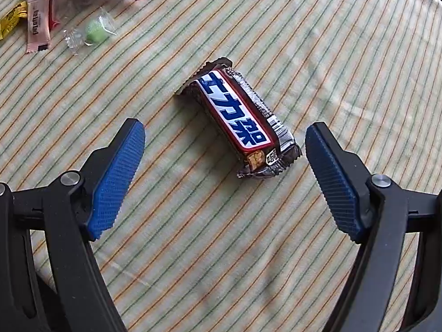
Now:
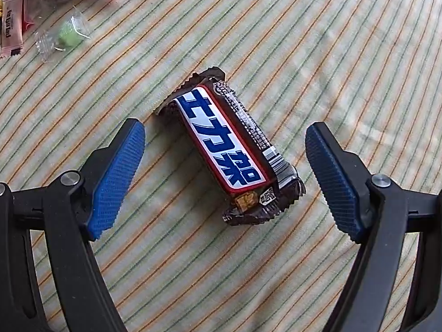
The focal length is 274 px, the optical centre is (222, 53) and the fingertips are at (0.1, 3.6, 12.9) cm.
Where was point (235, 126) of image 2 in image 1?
[244, 99]
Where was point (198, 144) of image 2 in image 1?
[216, 114]
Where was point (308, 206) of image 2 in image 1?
[305, 167]
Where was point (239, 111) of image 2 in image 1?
[246, 88]
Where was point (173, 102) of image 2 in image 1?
[193, 82]
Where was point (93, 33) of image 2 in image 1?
[118, 30]
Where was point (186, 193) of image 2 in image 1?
[205, 159]
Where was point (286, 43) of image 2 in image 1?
[280, 38]
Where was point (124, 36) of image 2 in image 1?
[145, 33]
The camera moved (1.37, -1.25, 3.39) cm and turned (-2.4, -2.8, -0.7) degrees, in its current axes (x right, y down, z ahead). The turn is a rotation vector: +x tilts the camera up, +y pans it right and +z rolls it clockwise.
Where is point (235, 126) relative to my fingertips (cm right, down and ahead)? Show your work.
In image 1: (244, 99)
Lens distortion: small
Corrected for the turn = (244, 99) rotated by (2.4, 2.8, 0.7) degrees = (257, 88)
Disparity in y = 88 − 126 = -38 px
Pixels from centre = 88 − 53 = 35 px
Depth = (focal length × move down − pixels from centre × move ahead) / disparity = (274 × (-1.25) − 35 × 3.39) / (-38) = (-342.5 − 118.65) / (-38) = -461.15 / (-38) = 12.1 cm
Right of the camera = (x − centre x) × depth / focal length = (235 − 222) × 12.1 / 274 = 0.6 cm
Down from the camera = (y − centre y) × depth / focal length = (126 − 53) × 12.1 / 274 = 3.2 cm
Offset = (right, down, depth) − fingertips = (0.6, 3.2, 12.1) − (0.1, 3.6, 12.9) = (0.5, -0.4, -0.8) cm
Would the fingertips close on that exact spot? yes
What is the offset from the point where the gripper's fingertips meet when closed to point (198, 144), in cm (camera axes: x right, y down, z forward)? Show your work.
In image 1: (216, 114)
Lens distortion: small
Corrected for the turn = (216, 114) rotated by (2.4, 2.8, 0.7) degrees = (229, 102)
Disparity in y = 102 − 144 = -42 px
Pixels from centre = 102 − 53 = 49 px
Depth = (focal length × move down − pixels from centre × move ahead) / disparity = (274 × (-1.25) − 49 × 3.39) / (-42) = (-342.5 − 166.11) / (-42) = -508.61 / (-42) = 12.1 cm
Right of the camera ≈ -1.1 cm
Down from the camera ≈ 4.2 cm
Offset = (right, down, depth) − fingertips = (-1.1, 4.2, 12.1) − (0.1, 3.6, 12.9) = (-1.2, 0.6, -0.8) cm
Would the fingertips close on that exact spot? yes
